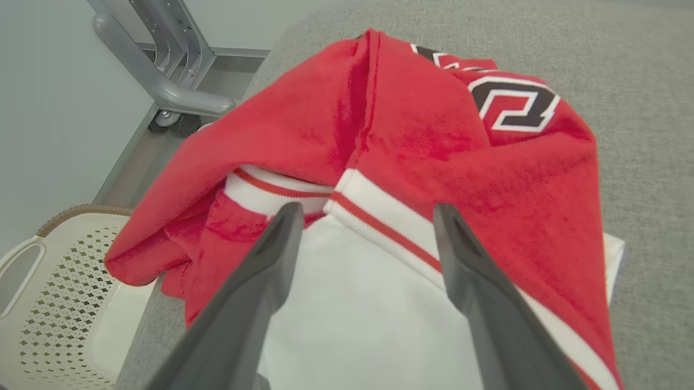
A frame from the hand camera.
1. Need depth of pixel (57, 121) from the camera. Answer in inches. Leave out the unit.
18.4
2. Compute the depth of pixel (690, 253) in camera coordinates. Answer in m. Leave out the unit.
0.131
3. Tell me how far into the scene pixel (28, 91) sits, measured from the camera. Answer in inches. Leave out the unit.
16.6
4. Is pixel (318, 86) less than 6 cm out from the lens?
no
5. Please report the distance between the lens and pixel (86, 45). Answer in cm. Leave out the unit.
49.2
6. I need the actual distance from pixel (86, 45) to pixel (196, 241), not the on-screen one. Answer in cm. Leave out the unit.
53.7
